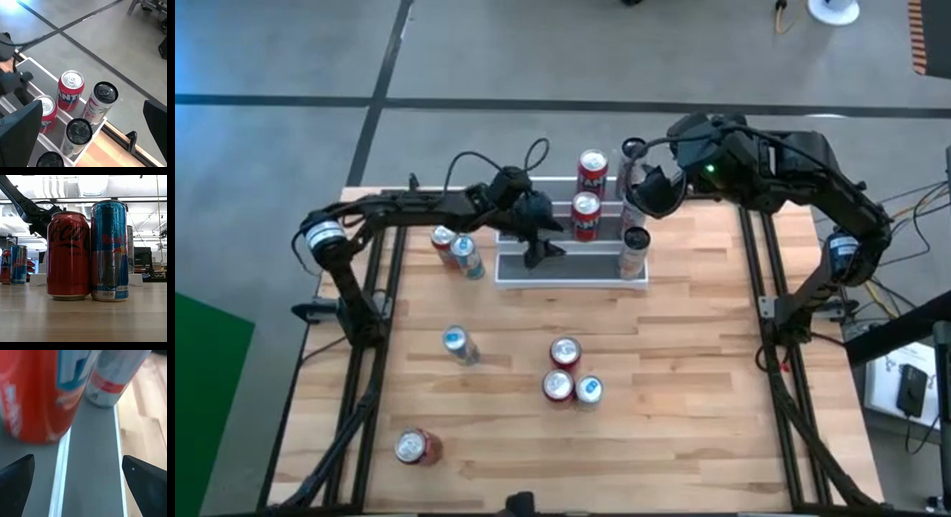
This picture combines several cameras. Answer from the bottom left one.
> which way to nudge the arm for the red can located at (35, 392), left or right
left
